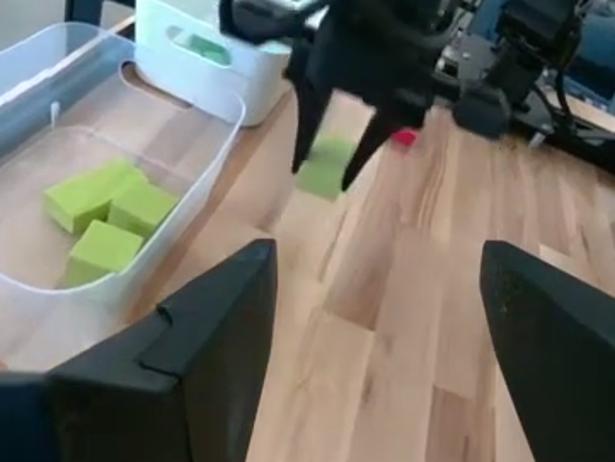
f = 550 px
**To tow the yellow-green cube at column 80, row 198 closer to the centre of the photo, which side of it should the rope be tied to, left or right?**
right

**When laying out callouts, which side of the yellow-green block at column 143, row 203, left or right, is farther from the gripper?**
left

